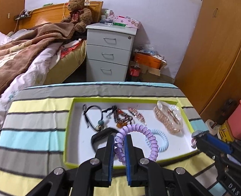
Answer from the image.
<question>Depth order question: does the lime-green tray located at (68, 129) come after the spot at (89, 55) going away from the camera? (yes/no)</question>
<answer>No</answer>
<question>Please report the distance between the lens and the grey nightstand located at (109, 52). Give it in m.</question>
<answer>~0.945 meters</answer>
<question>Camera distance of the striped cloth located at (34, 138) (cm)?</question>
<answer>~18.9 centimeters</answer>
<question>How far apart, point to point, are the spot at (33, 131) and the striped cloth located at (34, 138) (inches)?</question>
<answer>~0.8 inches</answer>
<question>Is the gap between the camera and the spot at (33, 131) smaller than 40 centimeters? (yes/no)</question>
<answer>Yes</answer>
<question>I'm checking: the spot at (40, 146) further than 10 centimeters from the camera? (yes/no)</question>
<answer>Yes</answer>
